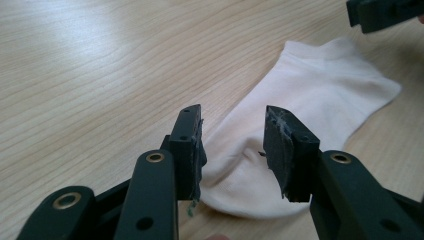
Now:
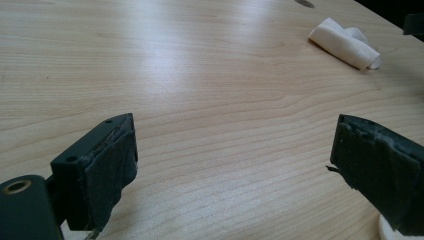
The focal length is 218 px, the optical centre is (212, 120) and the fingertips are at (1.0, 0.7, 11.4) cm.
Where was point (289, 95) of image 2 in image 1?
[126, 43]
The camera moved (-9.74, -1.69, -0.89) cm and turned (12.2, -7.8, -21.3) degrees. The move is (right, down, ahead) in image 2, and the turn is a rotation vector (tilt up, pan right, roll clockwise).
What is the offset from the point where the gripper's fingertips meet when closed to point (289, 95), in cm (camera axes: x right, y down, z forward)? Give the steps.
Match in image 1: (126, 43)
Lens distortion: small
Without the rotation = (126, 43) rotated by (-12.2, 7.8, 21.3) degrees = (184, 75)
Disparity in x = 184 - 289 = -105 px
Pixels from centre = 184 - 212 = -28 px
Depth = (focal length * move right - pixels from centre * move ahead) / disparity = (218 * (-9.74) - (-28) * (-0.89)) / (-105) = (-2123.32 - 24.92) / (-105) = -2148.24 / (-105) = 20.5 cm
Right of the camera = (x - centre x) * depth / focal length = (289 - 212) * 20.5 / 218 = 7.2 cm
Down from the camera = (y - centre y) * depth / focal length = (95 - 120) * 20.5 / 218 = -2.4 cm
From the fingertips = (right, down, depth) - fingertips = (7.2, -2.4, 20.5) - (1.0, 0.7, 11.4) = (6.2, -3.1, 9.1) cm
Between the fingers? no
